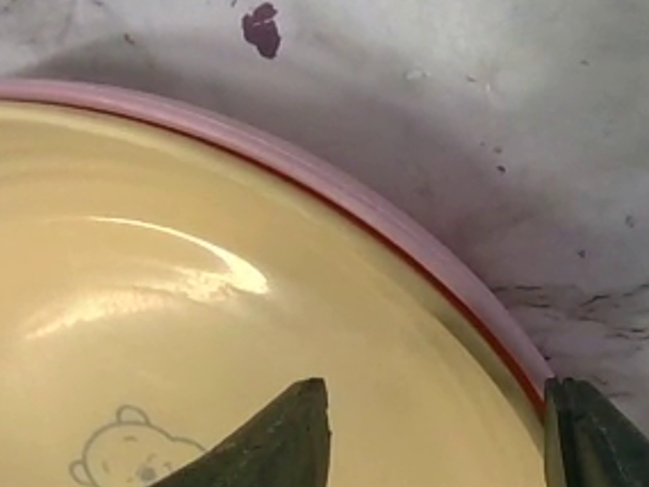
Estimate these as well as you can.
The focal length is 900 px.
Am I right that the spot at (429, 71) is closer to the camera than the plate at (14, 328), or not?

yes

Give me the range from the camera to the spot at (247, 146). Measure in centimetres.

~16 centimetres

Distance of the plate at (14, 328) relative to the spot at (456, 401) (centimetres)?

~10 centimetres

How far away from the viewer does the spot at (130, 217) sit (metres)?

~0.18 metres

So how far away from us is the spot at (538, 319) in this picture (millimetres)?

~169 millimetres

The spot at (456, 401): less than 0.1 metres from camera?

no

